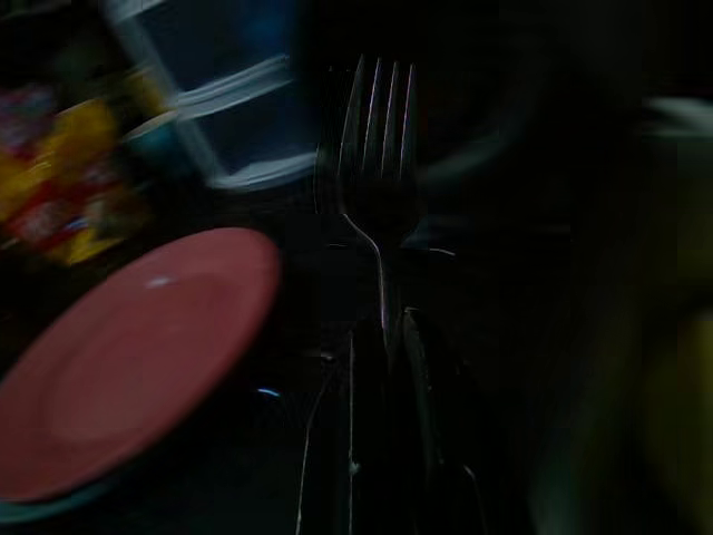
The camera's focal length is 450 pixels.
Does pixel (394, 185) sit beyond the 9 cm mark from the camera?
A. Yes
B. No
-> A
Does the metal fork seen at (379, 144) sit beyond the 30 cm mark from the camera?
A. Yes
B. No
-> B
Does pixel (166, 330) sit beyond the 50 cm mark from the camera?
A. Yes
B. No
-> B
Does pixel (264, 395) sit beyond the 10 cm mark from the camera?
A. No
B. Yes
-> B
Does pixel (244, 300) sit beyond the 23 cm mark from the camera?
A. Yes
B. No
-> A
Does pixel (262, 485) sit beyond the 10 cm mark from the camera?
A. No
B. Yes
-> B
